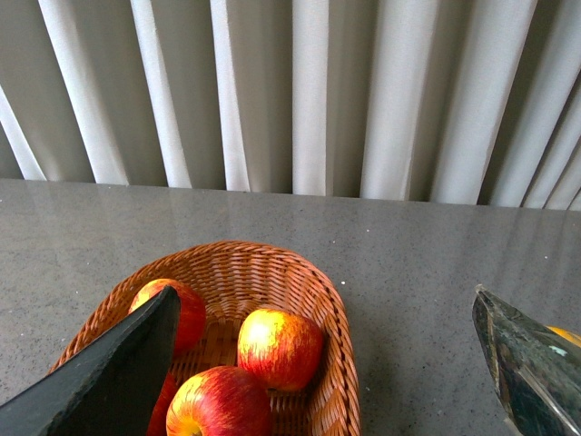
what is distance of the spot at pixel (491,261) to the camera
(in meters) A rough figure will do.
0.52 meters
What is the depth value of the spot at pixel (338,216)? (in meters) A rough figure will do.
0.63 meters
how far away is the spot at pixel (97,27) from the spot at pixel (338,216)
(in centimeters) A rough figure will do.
50 centimeters
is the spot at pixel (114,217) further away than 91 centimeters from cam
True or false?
False
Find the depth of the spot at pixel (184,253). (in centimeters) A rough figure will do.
41 centimeters
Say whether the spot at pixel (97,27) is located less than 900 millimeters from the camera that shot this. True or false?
True
